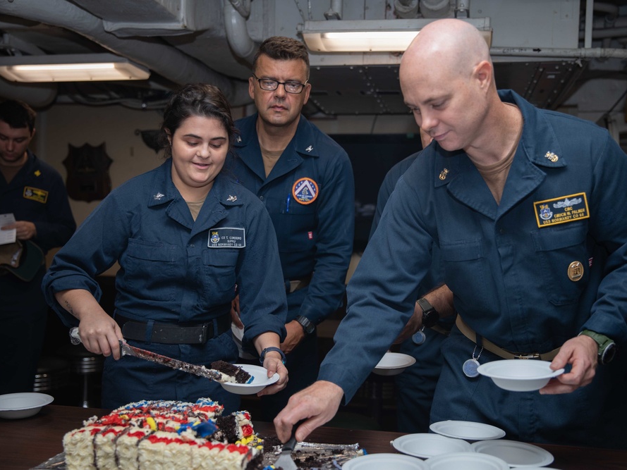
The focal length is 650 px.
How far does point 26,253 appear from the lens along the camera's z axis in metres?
3.94

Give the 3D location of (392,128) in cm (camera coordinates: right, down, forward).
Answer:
(71, -96, 588)

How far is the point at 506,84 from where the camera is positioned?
474 centimetres

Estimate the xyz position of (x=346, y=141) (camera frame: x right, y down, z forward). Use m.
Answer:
(0.30, -0.84, 5.85)

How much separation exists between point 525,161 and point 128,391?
140cm

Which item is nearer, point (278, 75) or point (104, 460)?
point (104, 460)

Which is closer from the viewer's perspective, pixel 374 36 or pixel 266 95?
pixel 266 95

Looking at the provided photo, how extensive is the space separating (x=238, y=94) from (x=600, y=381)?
14.3 feet

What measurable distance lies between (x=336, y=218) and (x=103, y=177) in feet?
13.4

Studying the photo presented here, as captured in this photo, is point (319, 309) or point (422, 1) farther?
point (422, 1)

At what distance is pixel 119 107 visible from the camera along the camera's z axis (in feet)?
20.9

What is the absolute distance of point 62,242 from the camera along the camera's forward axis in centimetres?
398

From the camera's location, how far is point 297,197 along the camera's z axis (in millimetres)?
2855

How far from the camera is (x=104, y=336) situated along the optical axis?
1914mm

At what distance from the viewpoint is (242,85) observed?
5639mm

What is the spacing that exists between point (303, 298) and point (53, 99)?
4.05 m

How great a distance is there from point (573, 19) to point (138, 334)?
3.28 meters

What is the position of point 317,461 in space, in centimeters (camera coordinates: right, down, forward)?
(1, 55, 158)

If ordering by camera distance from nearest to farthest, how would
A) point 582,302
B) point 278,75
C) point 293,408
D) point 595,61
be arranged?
point 293,408
point 582,302
point 278,75
point 595,61

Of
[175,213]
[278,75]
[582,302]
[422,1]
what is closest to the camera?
[582,302]

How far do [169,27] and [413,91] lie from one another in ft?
7.69

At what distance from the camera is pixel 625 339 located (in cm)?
164

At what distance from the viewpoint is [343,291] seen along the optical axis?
2836mm
